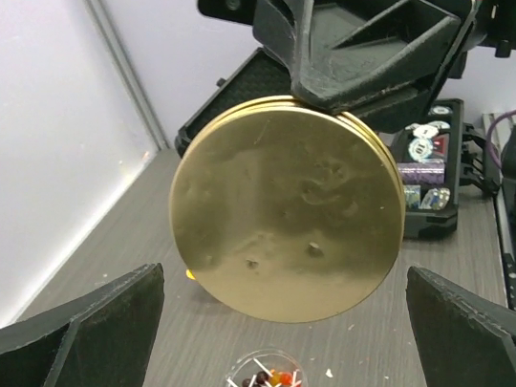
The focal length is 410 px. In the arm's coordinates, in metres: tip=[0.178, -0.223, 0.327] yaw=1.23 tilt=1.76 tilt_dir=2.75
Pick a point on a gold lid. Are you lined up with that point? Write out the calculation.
Gold lid: at (287, 191)
Spot straight below the gripper: (284, 274)
Offset right in the picture ≈ 0.009 m
Offset up in the picture ≈ 0.007 m
Picture right, in the arm's axes = (cos(yaw), sin(yaw)) = (cos(1.23), sin(1.23)) = (0.334, 0.942)
Picture up, in the arm's axes = (-sin(yaw), cos(yaw)) = (-0.942, 0.334)
Move = offset right · picture right + offset up · picture up = 0.009 · (0.334, 0.942) + 0.007 · (-0.942, 0.334) = (-0.004, 0.011) m
New position = tip + move = (0.178, -0.223) + (-0.004, 0.011) = (0.174, -0.212) m
Length of the move = √((-0.004)² + 0.011²) = 0.012 m
Lined up (within 0.02 m)? 0.012 < 0.02, so yes
